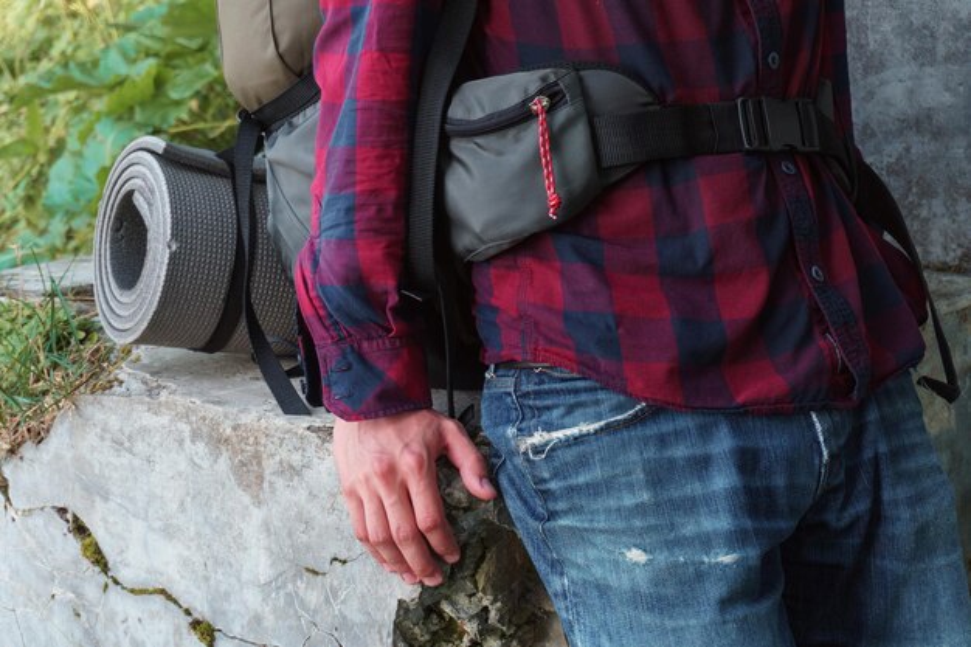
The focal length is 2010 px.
**Give me a length estimate for the plastic buckle. Give it in centimeters.**
Approximately 7cm.

**Give me the width of the black webbing strap at (248,242), please. Give it in centimeters.**
Approximately 2cm.

**The plastic buckle width? Give it in centimeters.**
Approximately 5cm.

**Give me the width of the shirt cuff, please. Give it in centimeters.**
Approximately 10cm.

